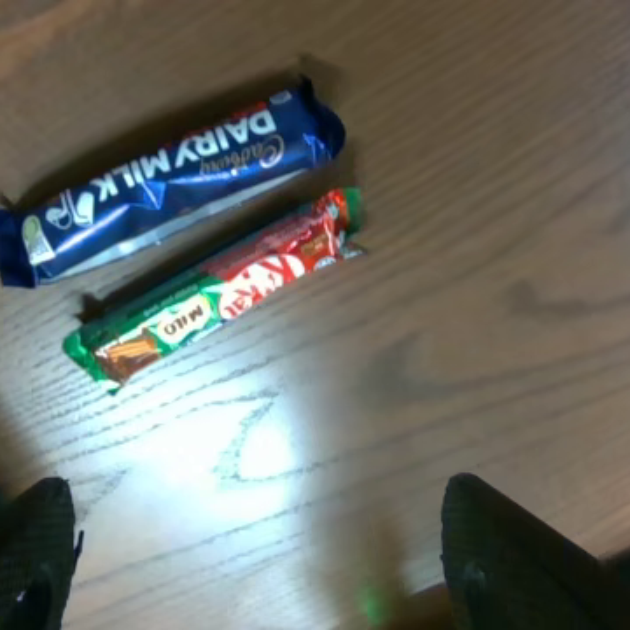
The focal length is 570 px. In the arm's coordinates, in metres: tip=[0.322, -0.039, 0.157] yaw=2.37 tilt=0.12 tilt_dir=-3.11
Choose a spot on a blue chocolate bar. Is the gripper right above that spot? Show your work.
Blue chocolate bar: at (191, 181)
Going straight down, the gripper lands at: (223, 276)
Error right in the picture ≈ -0.011 m
Error up in the picture ≈ 0.039 m
Picture right, in the arm's axes = (cos(yaw), sin(yaw)) = (cos(2.37), sin(2.37)) = (-0.717, 0.697)
Picture up, in the arm's axes = (-sin(yaw), cos(yaw)) = (-0.697, -0.717)
Move = error right · picture right + error up · picture up = -0.011 · (-0.717, 0.697) + 0.039 · (-0.697, -0.717) = (-0.019, -0.036) m
Goal = tip + move = (0.322, -0.039) + (-0.019, -0.036) = (0.303, -0.075) m
Length of the move = √((-0.019)² + (-0.036)²) = 0.041 m
Lined up (within 0.02 m)? 0.041 ≥ 0.02, so no
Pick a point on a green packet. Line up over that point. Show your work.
Green packet: at (210, 294)
Going straight down, the gripper lands at: (223, 276)
Error right in the picture ≈ -0.005 m
Error up in the picture ≈ -0.008 m
Picture right, in the arm's axes = (cos(yaw), sin(yaw)) = (cos(2.37), sin(2.37)) = (-0.717, 0.697)
Picture up, in the arm's axes = (-sin(yaw), cos(yaw)) = (-0.697, -0.717)
Move = error right · picture right + error up · picture up = -0.005 · (-0.717, 0.697) + (-0.008) · (-0.697, -0.717) = (0.009, 0.002) m
Goal = tip + move = (0.322, -0.039) + (0.009, 0.002) = (0.331, -0.037) m
Length of the move = √(0.009² + 0.002²) = 0.009 m
Lined up to begin with (within 0.02 m)? 0.009 < 0.02, so yes
